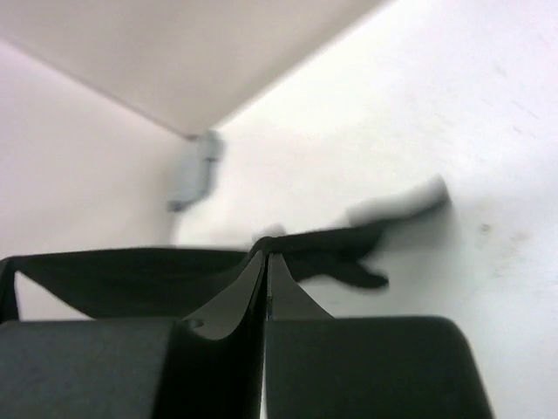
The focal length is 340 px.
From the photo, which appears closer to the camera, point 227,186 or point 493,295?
point 493,295

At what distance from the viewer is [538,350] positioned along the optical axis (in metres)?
0.28

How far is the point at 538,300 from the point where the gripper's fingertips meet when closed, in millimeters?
274

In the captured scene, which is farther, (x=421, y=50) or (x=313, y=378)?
(x=421, y=50)

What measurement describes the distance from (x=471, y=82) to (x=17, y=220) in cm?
85.8

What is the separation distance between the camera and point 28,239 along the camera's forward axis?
2.361 ft

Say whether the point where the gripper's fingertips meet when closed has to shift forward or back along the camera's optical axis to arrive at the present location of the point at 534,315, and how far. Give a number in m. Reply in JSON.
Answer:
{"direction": "forward", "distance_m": 0.141}

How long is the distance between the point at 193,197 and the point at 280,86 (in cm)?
32.5

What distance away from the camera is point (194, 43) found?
716mm

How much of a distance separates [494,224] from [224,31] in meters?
0.61

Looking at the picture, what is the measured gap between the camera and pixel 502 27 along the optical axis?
396 mm

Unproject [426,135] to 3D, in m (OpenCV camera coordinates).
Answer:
(0.182, -0.096, 0.425)

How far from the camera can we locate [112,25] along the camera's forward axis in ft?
2.27

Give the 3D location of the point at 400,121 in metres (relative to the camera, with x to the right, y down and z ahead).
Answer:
(0.162, -0.123, 0.462)

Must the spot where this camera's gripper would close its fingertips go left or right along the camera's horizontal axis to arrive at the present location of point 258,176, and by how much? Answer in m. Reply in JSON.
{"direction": "left", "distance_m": 0.038}

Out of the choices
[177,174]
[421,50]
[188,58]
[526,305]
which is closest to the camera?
[526,305]

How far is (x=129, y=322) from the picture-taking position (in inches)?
1.35

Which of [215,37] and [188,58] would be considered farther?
[188,58]

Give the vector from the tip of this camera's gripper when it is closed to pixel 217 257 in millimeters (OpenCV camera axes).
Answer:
(-50, 20, 149)

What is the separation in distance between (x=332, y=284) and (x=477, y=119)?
0.26m

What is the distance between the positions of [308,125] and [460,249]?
35.2 cm

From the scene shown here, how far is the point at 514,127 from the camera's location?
1.150ft

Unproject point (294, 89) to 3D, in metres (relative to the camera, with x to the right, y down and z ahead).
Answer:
(0.027, -0.246, 0.685)

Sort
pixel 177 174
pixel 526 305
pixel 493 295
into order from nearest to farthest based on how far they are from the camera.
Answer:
pixel 526 305 → pixel 493 295 → pixel 177 174

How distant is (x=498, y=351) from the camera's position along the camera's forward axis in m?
0.30

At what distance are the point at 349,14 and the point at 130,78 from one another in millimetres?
539

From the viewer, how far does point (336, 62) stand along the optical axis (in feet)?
2.00
